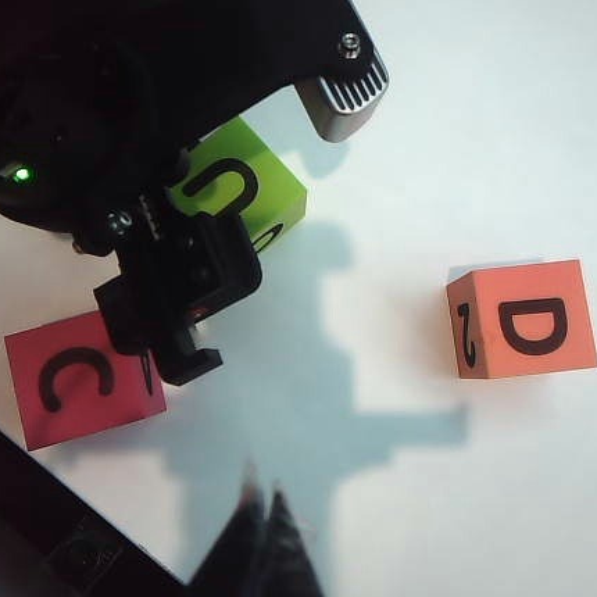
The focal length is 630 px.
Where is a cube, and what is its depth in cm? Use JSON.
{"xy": [77, 389], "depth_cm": 27.4}
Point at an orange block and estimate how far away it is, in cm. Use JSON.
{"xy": [521, 322], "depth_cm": 28.9}
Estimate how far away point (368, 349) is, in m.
0.334
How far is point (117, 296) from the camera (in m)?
0.220
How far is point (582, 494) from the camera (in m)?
0.328
